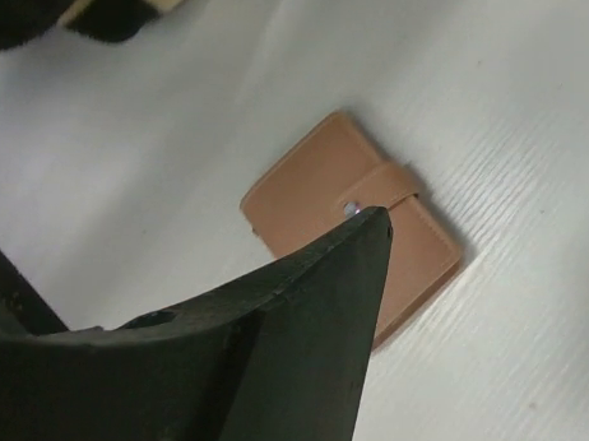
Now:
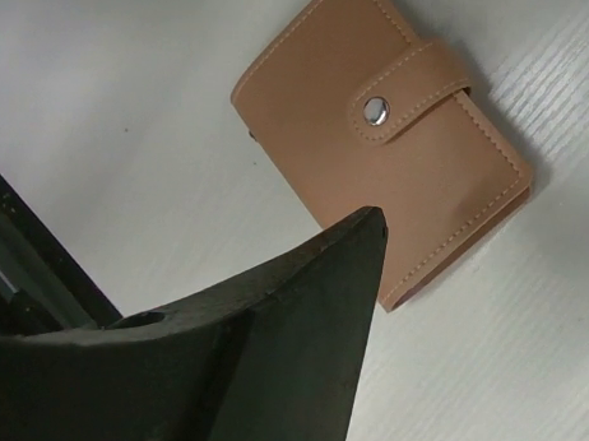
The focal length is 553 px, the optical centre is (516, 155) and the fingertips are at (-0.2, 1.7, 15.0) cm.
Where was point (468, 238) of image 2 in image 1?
[417, 299]
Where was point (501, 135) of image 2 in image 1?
[439, 226]
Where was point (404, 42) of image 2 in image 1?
[372, 163]
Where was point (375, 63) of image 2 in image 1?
[351, 177]
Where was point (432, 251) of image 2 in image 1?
[390, 310]
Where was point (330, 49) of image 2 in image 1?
[319, 168]
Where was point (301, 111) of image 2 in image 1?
[295, 213]
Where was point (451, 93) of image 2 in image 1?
[405, 197]
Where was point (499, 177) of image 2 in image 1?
[437, 255]
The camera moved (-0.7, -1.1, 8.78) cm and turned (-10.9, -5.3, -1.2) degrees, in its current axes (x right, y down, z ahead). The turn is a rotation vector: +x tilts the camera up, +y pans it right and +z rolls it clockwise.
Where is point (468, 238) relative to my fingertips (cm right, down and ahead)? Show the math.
Match in image 1: (417, 299)
Lens distortion: small
Without the rotation = (417, 299) rotated by (10.9, 5.3, 1.2) degrees = (470, 188)
Shift in y = 188 - 238 = -50 px
Pixels from centre = 188 - 155 = 33 px
Depth = (focal length × move down - pixels from centre × move ahead) / shift = (553 × (-1.1) - 33 × 8.78) / (-50) = (-608.3 - 289.74) / (-50) = -898.04 / (-50) = 18.0 cm
Right of the camera = (x - centre x) × depth / focal length = (468 - 516) × 18.0 / 553 = -1.6 cm
Down from the camera = (y - centre y) × depth / focal length = (238 - 155) × 18.0 / 553 = 2.7 cm
Offset = (right, down, depth) - fingertips = (-1.6, 2.7, 18.0) - (-0.2, 1.7, 15.0) = (-1.4, 1.0, 3.0) cm
If I closed now, would that point be between the fingertips? no
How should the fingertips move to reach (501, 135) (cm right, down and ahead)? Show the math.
Match in image 1: (439, 226)
Lens distortion: small
Without the rotation = (439, 226) rotated by (10.9, 5.3, 1.2) degrees = (491, 119)
Shift in y = 119 - 135 = -16 px
Pixels from centre = 119 - 155 = -36 px
Depth = (focal length × move down - pixels from centre × move ahead) / shift = (553 × (-1.1) - (-36) × 8.78) / (-16) = (-608.3 - (-316.08)) / (-16) = -292.22 / (-16) = 18.3 cm
Right of the camera = (x - centre x) × depth / focal length = (501 - 516) × 18.3 / 553 = -0.5 cm
Down from the camera = (y - centre y) × depth / focal length = (135 - 155) × 18.3 / 553 = -0.7 cm
Offset = (right, down, depth) - fingertips = (-0.5, -0.7, 18.3) - (-0.2, 1.7, 15.0) = (-0.3, -2.4, 3.3) cm
If I closed now, would that point be between the fingertips? no
